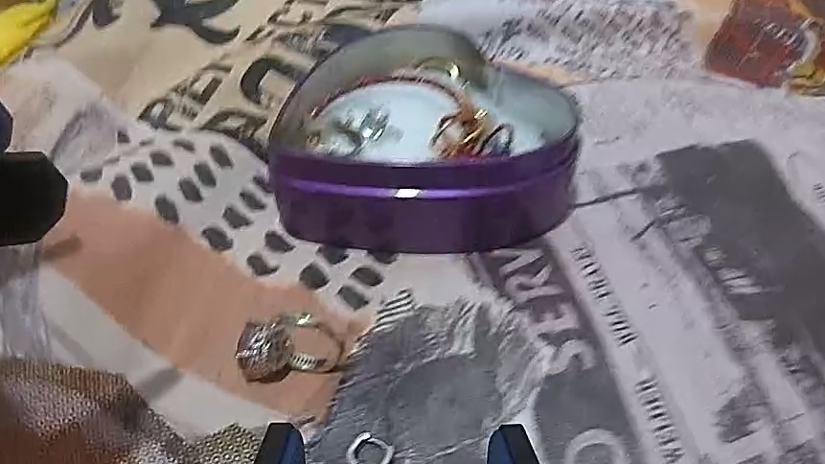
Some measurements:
Query: How wide do my fingers need to spread to hold the purple heart-shaped tin at (427, 215)?
Result: 98 mm
Query: Guess how far the purple heart-shaped tin at (427, 215) is from the lens.
Result: 175 mm
Query: Give me the range from the camera to the stone at (280, 350).
Result: 161 mm
